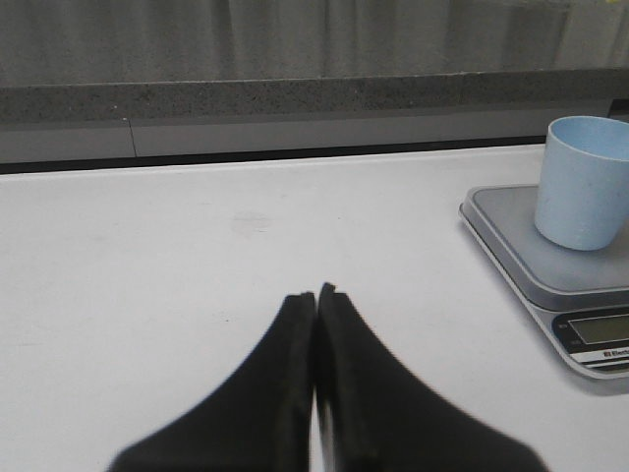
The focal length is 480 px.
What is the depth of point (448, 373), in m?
0.316
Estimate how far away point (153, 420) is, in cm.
28.3
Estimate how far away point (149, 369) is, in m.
0.313
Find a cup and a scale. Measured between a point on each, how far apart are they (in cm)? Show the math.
Cup: pixel (582, 210), depth ≈ 34.5 cm
Scale: pixel (573, 290), depth ≈ 33.4 cm
Difference across the image ≈ 5.6 cm
Depth difference = 34.5 - 33.4 = 1.1 cm
Distance = sqrt(difference across the image^2 + depth difference^2) = sqrt(5.6^2 + 1.1^2) = 5.7 cm
